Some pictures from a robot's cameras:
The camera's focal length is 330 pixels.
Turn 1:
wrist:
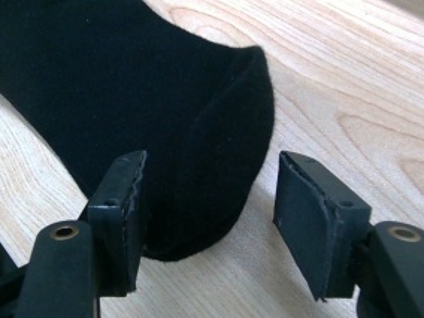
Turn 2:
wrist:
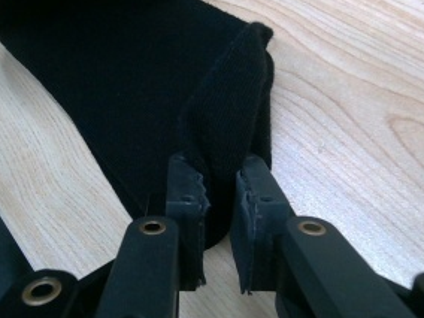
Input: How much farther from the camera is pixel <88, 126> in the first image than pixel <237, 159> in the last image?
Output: 5.2 centimeters
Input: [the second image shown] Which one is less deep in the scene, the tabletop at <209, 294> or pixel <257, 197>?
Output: pixel <257, 197>
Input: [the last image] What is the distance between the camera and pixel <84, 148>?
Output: 13.4 centimeters
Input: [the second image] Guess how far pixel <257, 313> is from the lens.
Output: 10.7 centimeters
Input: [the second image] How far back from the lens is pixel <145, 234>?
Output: 6.0 centimeters
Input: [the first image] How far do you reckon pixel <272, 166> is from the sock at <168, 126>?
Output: 4.3 centimeters
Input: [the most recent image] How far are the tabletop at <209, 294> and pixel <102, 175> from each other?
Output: 6.1 centimeters
